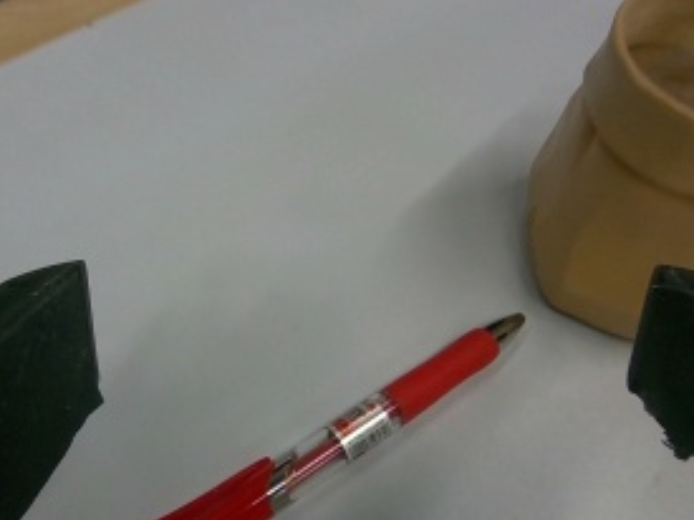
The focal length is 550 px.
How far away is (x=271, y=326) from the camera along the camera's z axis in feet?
0.58

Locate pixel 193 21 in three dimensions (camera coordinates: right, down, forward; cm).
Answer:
(-8.2, -12.6, 28.5)

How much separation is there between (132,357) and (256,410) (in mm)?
43

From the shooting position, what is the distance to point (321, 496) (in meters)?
0.15

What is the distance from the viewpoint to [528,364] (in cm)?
17.6

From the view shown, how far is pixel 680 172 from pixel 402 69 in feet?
0.53

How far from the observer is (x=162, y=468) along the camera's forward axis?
0.481 ft

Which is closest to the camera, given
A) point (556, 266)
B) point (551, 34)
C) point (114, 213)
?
point (556, 266)

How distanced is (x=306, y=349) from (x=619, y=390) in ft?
0.32

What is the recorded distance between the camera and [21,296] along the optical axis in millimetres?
72

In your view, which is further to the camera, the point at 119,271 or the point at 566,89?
the point at 566,89

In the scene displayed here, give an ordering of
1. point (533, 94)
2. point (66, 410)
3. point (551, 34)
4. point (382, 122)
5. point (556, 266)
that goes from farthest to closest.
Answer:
point (551, 34), point (533, 94), point (382, 122), point (556, 266), point (66, 410)

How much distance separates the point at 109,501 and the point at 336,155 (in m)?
0.15

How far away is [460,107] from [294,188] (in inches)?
3.62

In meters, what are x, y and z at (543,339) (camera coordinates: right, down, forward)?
(0.063, 0.026, 0.182)

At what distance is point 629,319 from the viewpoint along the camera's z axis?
0.17 meters

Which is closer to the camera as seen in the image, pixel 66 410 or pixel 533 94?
pixel 66 410

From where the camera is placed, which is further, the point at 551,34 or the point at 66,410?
the point at 551,34

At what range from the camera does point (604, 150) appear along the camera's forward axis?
150mm

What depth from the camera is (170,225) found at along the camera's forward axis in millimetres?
199

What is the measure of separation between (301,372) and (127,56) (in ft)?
0.62

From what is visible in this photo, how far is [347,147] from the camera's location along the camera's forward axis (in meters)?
0.23

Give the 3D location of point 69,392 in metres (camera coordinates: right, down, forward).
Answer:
(-0.041, 0.020, 0.078)
